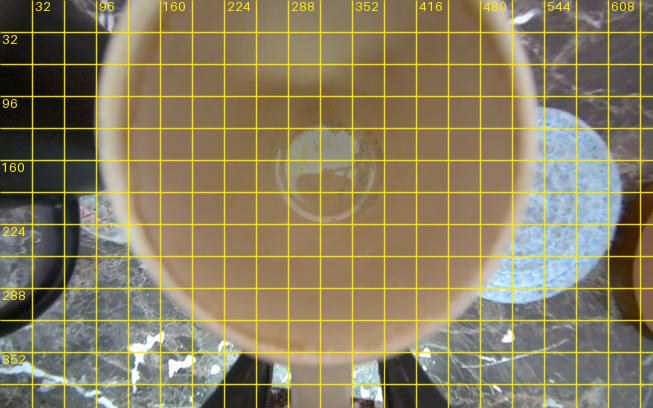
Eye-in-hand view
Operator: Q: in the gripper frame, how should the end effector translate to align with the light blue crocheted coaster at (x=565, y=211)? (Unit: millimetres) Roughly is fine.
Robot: 139 mm to the right and 25 mm up, then it's aligned.
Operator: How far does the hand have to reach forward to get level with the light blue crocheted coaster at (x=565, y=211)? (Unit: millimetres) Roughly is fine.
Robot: About 51 mm, forward only.
